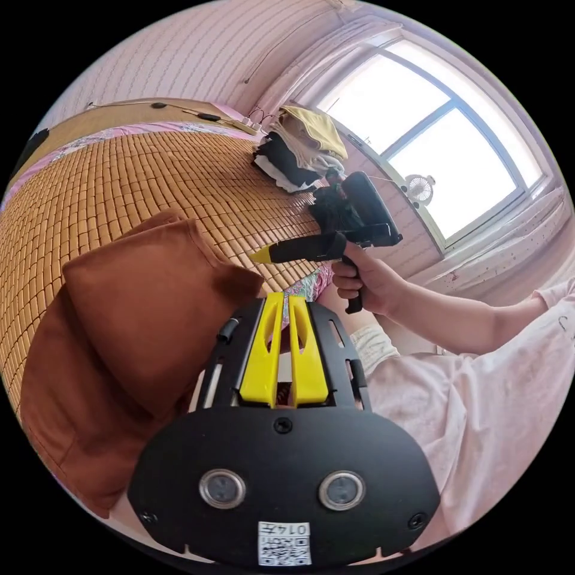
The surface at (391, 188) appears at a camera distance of 1234 millimetres.
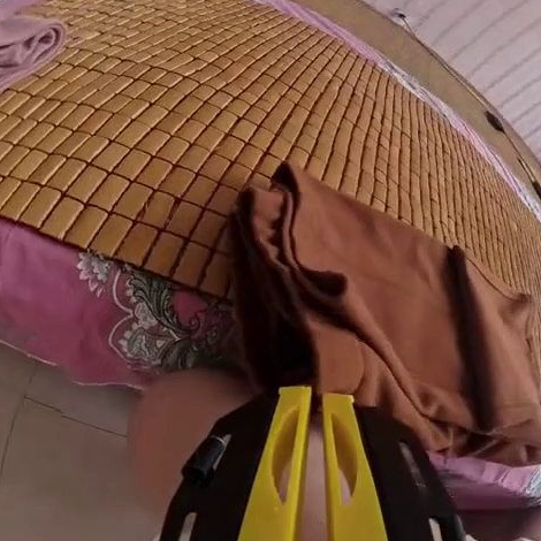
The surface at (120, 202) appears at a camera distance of 296 millimetres.
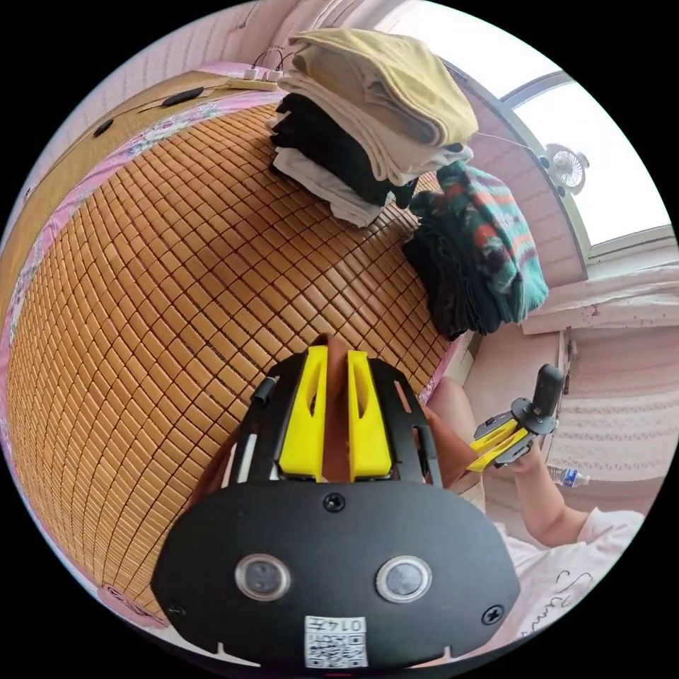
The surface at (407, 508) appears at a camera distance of 43 millimetres.
